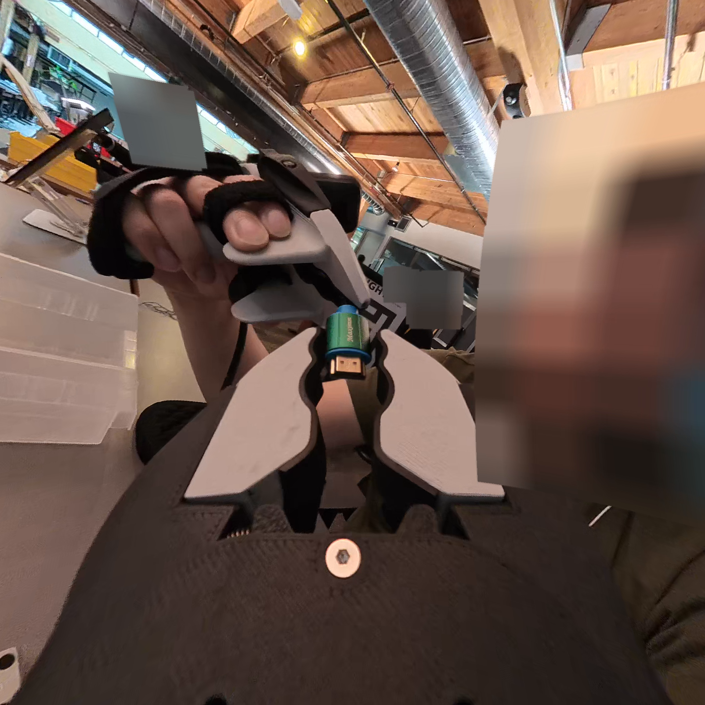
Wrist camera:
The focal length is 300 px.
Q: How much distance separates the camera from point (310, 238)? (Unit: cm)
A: ~14.8 cm
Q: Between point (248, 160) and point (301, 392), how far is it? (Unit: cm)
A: ~18.5 cm
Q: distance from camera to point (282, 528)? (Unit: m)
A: ~0.057 m
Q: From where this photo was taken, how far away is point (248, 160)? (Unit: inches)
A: ~7.8 in
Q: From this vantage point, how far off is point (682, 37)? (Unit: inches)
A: ~71.3 in
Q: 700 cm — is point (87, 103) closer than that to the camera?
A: yes
